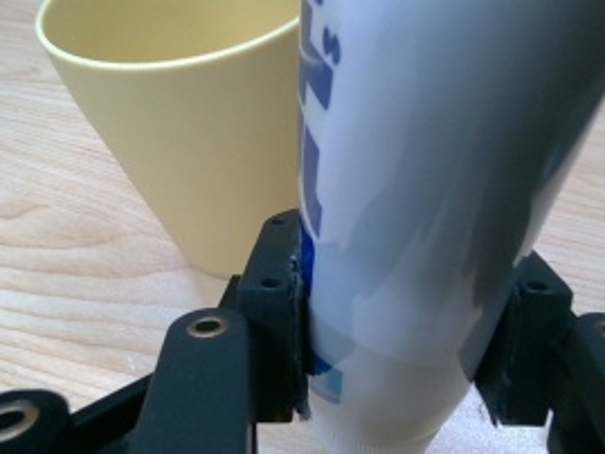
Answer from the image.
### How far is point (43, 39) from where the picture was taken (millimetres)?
133 millimetres.

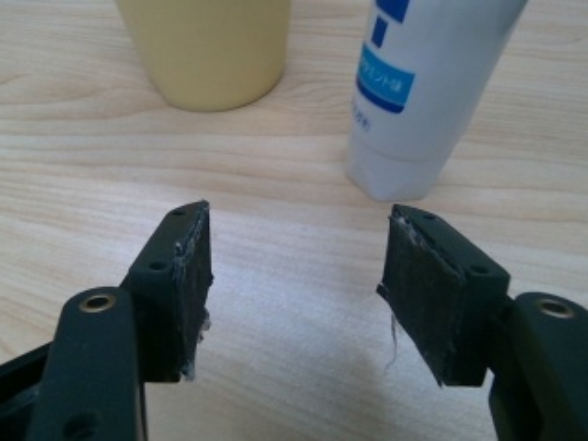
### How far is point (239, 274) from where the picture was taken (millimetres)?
140 millimetres.

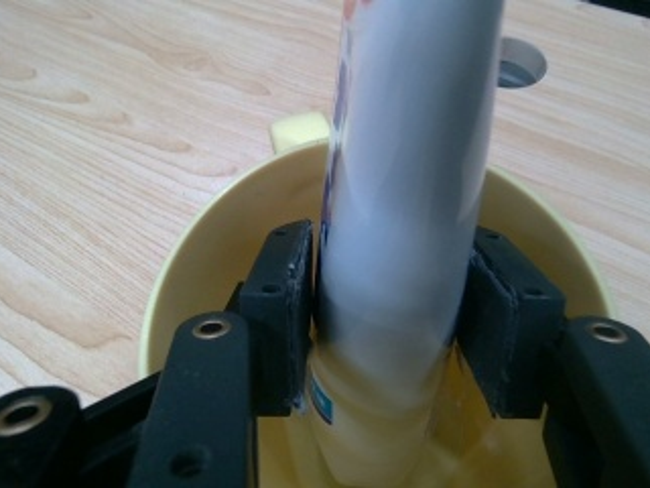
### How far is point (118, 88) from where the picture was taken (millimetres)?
277 millimetres.

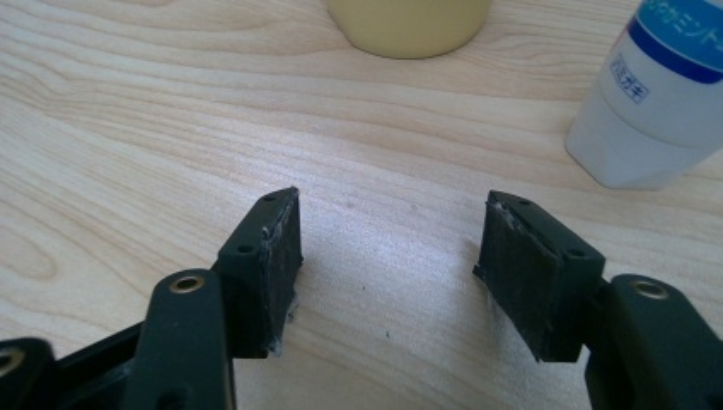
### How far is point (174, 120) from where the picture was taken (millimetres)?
140 millimetres.

